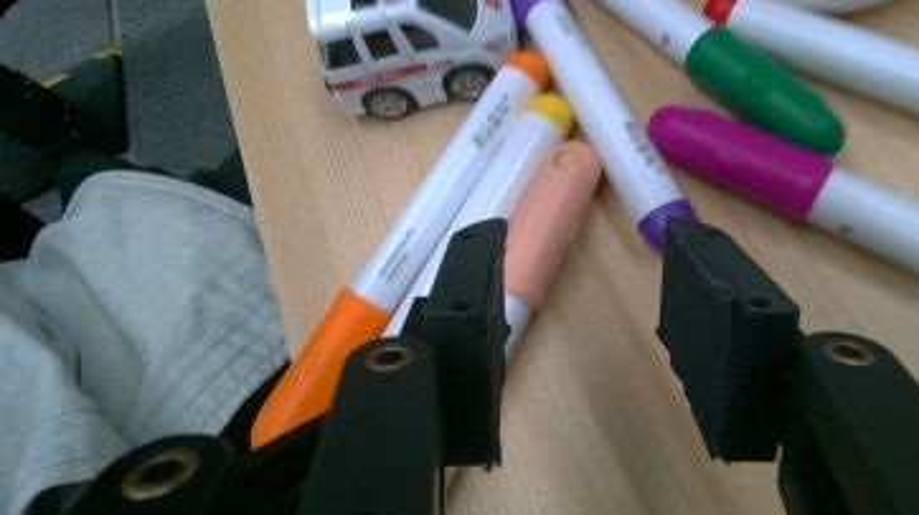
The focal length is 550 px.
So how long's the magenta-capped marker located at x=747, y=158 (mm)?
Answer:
46mm
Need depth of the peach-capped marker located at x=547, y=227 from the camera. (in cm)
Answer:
14.6cm
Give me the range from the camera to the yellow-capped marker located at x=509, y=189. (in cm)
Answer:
15.1cm
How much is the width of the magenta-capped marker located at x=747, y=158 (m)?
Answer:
0.016m
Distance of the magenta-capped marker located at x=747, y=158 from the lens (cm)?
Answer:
13.8cm
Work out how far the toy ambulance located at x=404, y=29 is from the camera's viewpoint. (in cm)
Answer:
15.7cm
